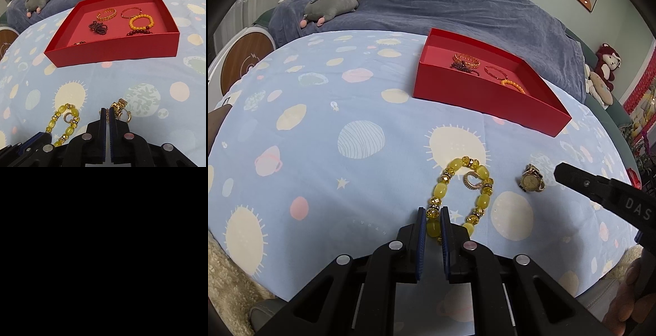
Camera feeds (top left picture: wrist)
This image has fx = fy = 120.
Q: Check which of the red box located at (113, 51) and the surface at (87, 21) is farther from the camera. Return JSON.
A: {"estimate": "surface at (87, 21)"}
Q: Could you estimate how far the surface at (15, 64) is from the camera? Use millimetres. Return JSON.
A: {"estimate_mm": 364}
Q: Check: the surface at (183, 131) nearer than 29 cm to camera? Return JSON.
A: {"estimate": true}
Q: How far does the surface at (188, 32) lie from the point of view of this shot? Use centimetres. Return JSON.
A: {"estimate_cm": 19.7}
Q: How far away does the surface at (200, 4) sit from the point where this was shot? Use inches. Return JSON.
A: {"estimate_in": 9.4}
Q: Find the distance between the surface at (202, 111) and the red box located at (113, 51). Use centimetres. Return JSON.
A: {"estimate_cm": 16.1}
